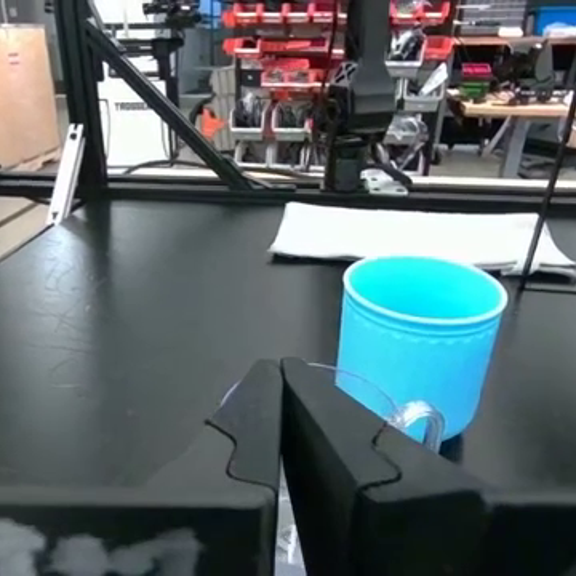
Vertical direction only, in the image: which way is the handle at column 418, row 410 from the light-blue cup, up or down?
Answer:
down
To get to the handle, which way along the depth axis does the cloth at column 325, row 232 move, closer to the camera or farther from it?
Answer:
closer
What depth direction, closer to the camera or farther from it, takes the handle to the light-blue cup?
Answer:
farther
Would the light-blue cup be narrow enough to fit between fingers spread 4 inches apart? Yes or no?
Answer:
Yes.
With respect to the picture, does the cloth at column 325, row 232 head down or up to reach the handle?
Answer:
down
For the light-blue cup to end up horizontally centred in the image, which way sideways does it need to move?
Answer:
left
